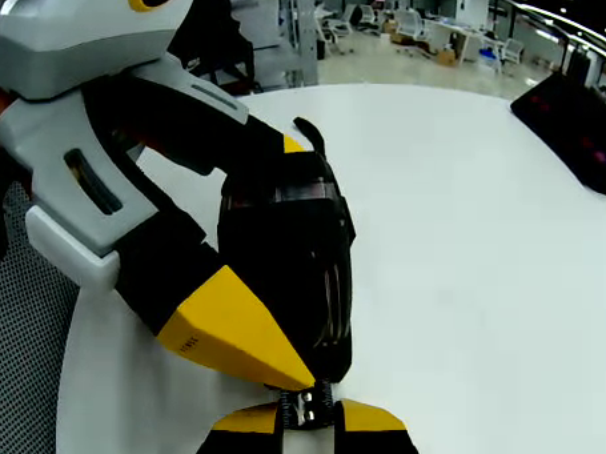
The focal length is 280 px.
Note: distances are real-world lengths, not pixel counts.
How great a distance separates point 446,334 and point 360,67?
2974mm

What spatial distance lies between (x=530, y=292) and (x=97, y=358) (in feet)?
0.924

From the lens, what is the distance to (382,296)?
5.76 inches

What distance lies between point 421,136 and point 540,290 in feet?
0.599

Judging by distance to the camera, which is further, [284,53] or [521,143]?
[284,53]

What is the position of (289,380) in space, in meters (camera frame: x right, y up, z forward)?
(-0.004, -0.046, 0.077)

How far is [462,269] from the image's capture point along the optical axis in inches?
5.96

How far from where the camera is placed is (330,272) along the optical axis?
3.18 inches

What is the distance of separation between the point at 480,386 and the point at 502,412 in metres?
0.021

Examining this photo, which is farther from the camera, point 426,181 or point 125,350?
point 426,181

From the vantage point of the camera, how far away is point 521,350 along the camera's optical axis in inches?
4.40

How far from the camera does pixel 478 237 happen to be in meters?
0.167

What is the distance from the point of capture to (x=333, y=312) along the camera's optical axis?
87 millimetres

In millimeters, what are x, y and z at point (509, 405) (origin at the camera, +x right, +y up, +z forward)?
(107, -87, 94)

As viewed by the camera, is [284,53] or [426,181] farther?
[284,53]

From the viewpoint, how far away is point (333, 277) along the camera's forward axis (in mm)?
81

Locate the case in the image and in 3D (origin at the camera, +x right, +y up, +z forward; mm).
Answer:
(293, 269), at (-3, -12, 82)

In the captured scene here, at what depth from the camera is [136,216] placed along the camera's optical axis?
67mm
